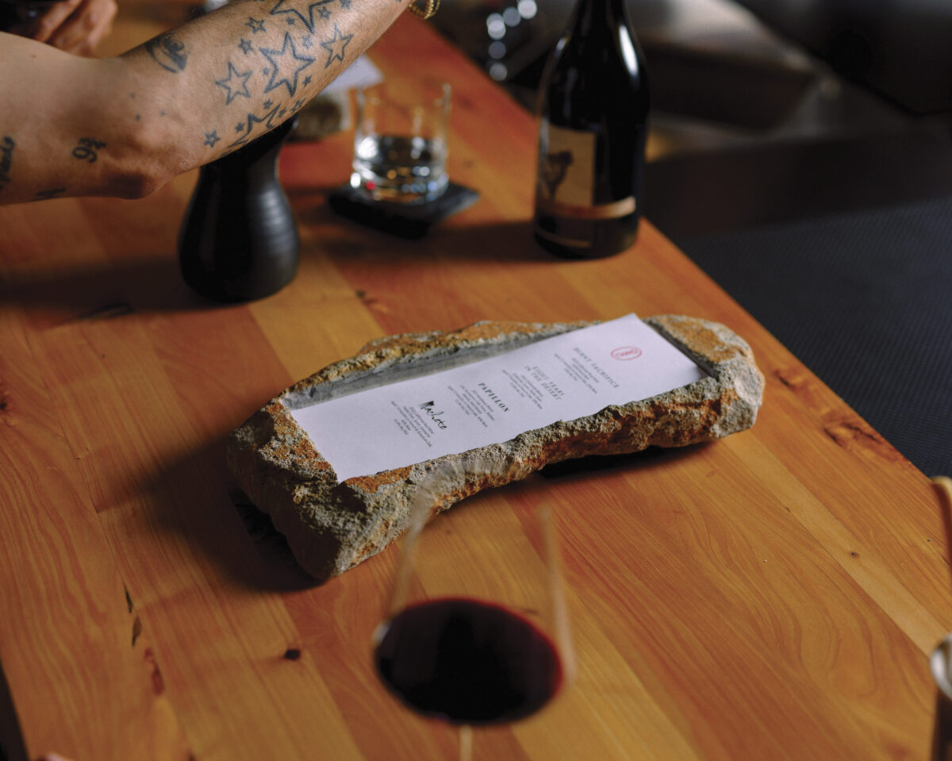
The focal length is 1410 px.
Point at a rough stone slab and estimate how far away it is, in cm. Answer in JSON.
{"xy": [387, 494], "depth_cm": 85.0}
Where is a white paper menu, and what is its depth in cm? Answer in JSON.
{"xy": [495, 397], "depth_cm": 92.6}
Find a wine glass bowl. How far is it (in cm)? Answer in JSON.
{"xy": [476, 612], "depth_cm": 68.7}
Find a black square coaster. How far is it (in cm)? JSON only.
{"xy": [401, 213], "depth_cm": 117.3}
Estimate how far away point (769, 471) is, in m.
0.93
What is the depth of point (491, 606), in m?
0.68
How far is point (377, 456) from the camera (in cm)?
87.9
